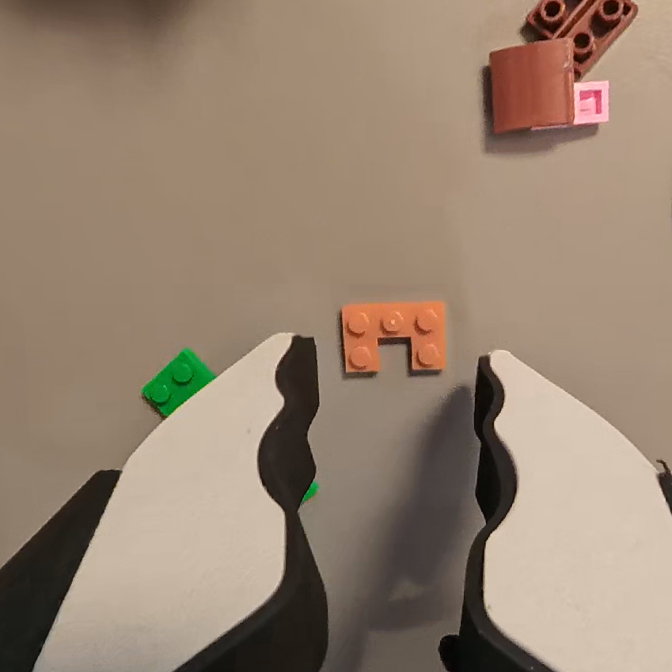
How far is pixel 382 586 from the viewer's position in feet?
0.54

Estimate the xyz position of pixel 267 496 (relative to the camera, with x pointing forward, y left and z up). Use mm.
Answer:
(86, 9, -22)

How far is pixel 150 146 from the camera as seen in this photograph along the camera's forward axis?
0.16 metres

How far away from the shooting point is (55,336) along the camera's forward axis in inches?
6.59

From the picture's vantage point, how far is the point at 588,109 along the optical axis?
0.14 meters

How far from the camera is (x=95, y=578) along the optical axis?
75 millimetres

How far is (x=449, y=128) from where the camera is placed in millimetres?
145

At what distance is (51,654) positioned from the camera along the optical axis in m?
0.07

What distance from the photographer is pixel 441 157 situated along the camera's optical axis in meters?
0.15

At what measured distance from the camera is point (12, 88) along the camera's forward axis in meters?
0.16
